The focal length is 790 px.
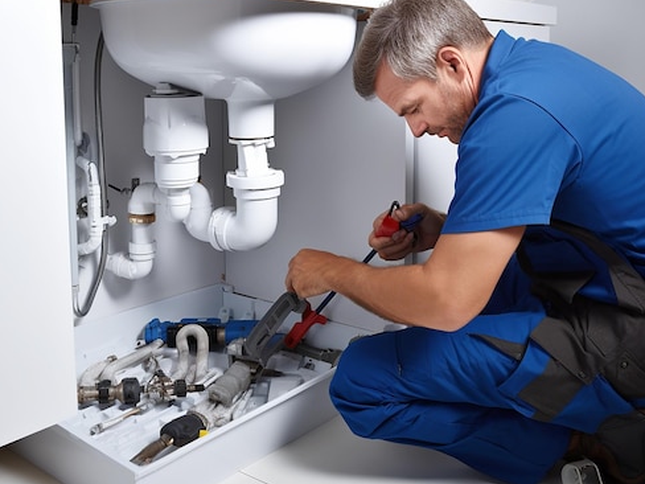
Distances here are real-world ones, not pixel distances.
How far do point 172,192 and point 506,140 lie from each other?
750 millimetres

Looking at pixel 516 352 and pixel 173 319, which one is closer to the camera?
pixel 516 352

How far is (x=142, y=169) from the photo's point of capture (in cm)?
172

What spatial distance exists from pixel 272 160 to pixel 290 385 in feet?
1.73

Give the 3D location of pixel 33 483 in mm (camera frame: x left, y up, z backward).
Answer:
(465, -388, -1271)

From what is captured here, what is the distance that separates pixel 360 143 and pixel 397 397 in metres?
0.57

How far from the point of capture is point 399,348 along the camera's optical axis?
49.9 inches

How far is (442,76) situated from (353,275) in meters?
0.32

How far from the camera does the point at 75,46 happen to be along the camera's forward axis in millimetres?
1466

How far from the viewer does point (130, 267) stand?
5.43 feet

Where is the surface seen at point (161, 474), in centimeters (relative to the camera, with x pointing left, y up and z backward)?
(24, -34, -117)

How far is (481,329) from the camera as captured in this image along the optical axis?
1190 mm

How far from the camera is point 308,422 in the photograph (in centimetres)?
145

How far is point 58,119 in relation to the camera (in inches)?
36.1

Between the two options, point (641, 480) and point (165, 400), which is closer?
point (641, 480)

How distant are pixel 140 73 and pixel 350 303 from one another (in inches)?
25.9

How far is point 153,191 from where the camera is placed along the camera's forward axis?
1.60 meters

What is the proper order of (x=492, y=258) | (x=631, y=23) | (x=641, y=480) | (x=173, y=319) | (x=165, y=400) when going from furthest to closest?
(x=631, y=23) > (x=173, y=319) > (x=165, y=400) > (x=641, y=480) > (x=492, y=258)

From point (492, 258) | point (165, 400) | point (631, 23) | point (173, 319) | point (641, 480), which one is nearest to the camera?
point (492, 258)

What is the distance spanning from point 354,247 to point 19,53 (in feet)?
2.97

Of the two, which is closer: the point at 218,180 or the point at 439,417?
the point at 439,417

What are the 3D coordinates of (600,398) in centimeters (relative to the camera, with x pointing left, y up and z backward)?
(-40, -23, -114)

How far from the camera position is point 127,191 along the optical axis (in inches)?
66.3
